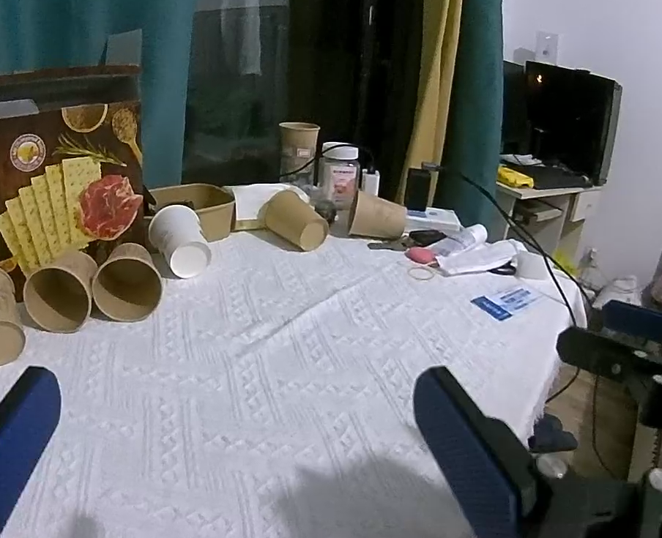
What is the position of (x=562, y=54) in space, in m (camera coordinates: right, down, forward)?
(1.171, -0.975, 1.784)

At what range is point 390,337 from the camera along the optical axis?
488 mm

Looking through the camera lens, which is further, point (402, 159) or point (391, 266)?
point (402, 159)

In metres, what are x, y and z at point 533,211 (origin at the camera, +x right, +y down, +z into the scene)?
(0.710, -0.185, 1.442)

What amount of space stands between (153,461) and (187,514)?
5.5 cm

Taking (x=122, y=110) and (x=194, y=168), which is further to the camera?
(x=194, y=168)

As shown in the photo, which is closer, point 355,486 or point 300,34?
point 355,486

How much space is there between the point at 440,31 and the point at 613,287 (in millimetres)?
1591

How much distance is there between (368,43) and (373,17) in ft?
0.268

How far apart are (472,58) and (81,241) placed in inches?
43.11

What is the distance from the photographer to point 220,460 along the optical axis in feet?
1.002

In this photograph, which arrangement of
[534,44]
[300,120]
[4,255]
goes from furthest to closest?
[534,44] > [300,120] > [4,255]

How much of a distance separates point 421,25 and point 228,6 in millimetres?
718

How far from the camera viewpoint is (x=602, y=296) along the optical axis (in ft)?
6.322

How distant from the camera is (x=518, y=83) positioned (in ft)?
5.495

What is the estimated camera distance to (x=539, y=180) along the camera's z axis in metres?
1.415

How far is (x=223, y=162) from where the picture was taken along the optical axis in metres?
1.544

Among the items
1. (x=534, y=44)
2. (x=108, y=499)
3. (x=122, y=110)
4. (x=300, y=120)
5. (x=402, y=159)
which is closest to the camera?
(x=108, y=499)

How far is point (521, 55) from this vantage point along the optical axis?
6.321ft

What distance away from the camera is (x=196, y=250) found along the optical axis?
0.539 meters

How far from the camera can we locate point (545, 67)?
5.655ft

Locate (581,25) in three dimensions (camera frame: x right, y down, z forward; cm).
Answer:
(127.3, -109.9, 168.2)

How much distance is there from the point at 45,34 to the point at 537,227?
1.639 metres
